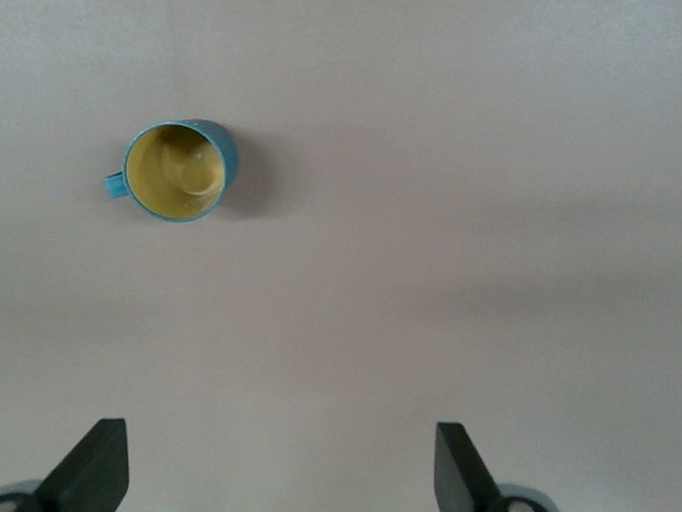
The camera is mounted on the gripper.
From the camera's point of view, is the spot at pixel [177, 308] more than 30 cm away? Yes
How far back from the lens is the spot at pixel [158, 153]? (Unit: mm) Approximately 486 mm
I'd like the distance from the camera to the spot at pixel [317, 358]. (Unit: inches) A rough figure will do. Approximately 23 in
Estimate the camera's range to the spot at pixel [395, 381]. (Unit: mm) Approximately 585 mm
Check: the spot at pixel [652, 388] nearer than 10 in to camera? No
